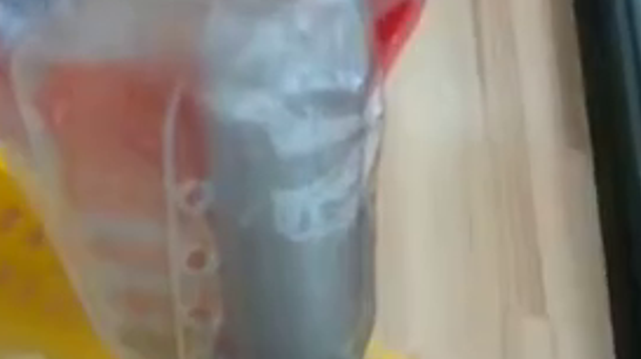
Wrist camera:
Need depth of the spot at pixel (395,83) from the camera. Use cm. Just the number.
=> 29.3
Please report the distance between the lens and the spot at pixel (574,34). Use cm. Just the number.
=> 37.5
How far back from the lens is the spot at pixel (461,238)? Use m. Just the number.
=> 0.289
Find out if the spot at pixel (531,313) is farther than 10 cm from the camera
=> Yes.
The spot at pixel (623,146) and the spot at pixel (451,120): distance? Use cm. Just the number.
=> 8.7
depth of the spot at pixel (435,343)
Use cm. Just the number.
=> 26.5
